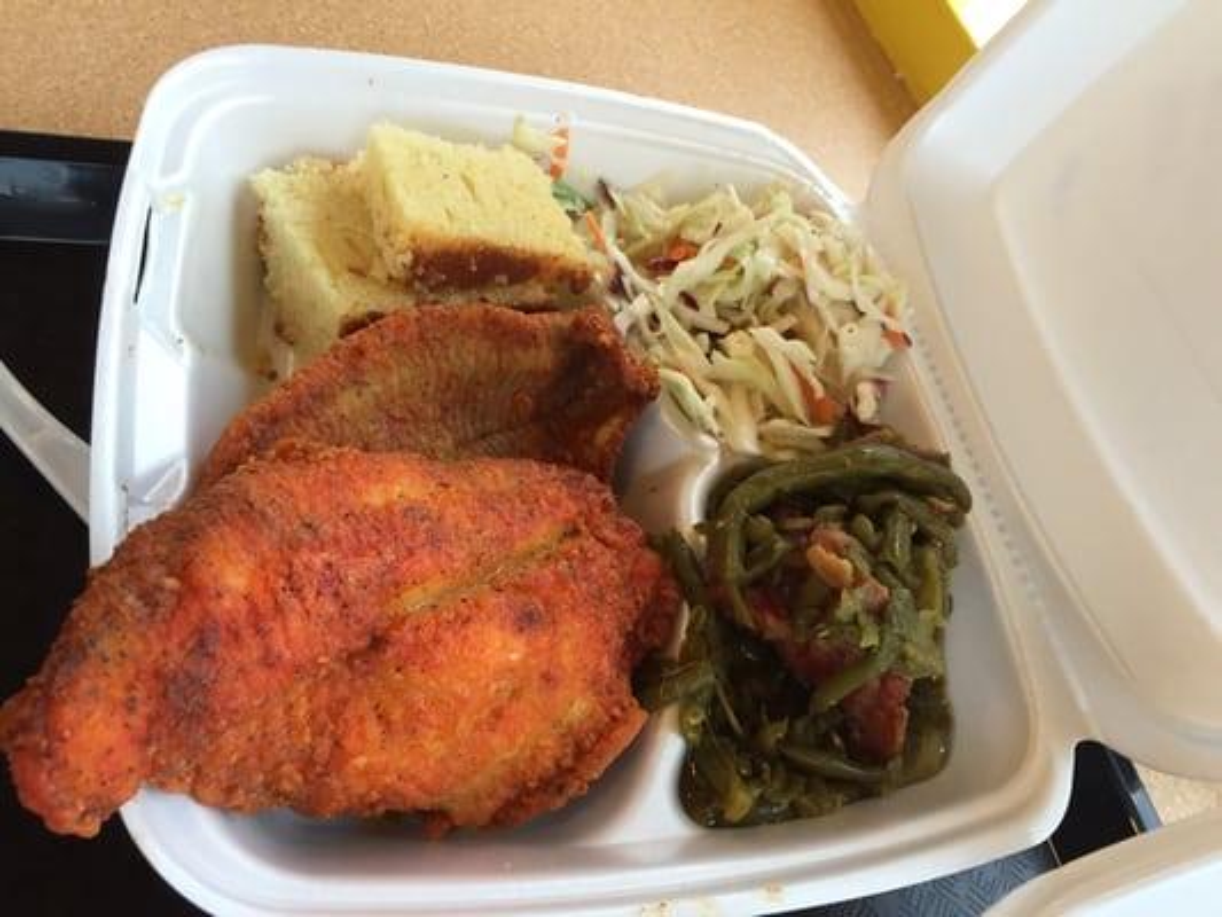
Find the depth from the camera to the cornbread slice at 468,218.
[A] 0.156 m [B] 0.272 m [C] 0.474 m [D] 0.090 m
C
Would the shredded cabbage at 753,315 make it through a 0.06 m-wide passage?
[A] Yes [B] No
B
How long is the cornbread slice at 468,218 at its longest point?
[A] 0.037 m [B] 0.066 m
B
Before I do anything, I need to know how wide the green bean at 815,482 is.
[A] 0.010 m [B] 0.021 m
A
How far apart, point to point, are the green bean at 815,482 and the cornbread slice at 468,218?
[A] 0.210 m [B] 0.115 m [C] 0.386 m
B
